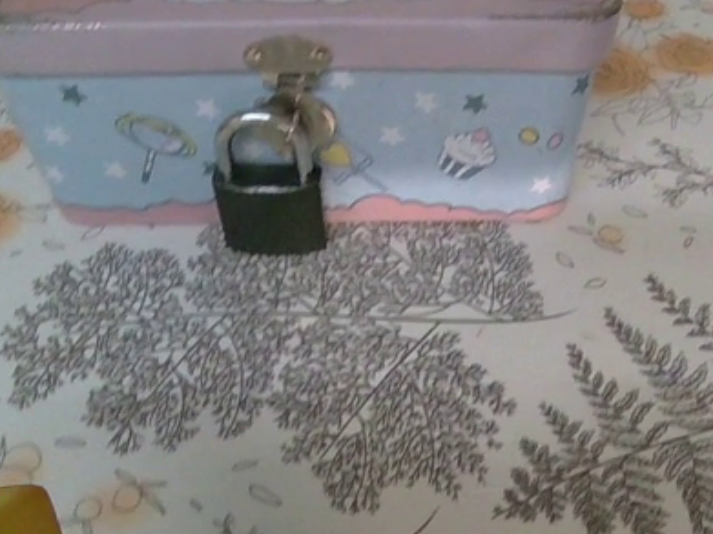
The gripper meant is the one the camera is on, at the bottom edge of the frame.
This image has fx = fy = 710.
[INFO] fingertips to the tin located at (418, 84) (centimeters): 0.4 to the right, then 3.0 up, then 12.3 forward
